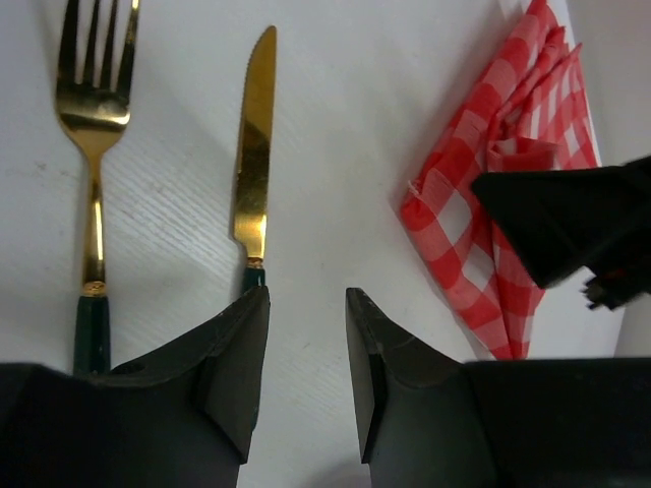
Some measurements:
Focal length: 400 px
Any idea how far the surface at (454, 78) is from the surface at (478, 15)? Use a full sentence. In the real scene, the surface at (454, 78) and the surface at (478, 15) are separated by 2.6 inches, point to point.
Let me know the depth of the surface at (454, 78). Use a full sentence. The surface at (454, 78) is at a depth of 11.8 inches.
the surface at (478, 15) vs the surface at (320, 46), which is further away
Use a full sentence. Between the surface at (478, 15) and the surface at (320, 46), the greater distance from the camera belongs to the surface at (478, 15).
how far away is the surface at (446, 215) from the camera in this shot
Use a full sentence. Relative to the camera, the surface at (446, 215) sits at a depth of 10.4 inches.
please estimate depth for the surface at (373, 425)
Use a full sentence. The surface at (373, 425) appears at a camera distance of 3.4 inches.
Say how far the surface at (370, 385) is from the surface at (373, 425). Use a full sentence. Taking depth into account, the surface at (370, 385) and the surface at (373, 425) are 0.4 inches apart.
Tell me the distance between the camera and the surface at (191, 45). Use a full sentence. Looking through the camera, the surface at (191, 45) is about 6.5 inches away.
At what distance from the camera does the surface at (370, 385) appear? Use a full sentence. The surface at (370, 385) appears at a camera distance of 3.4 inches.
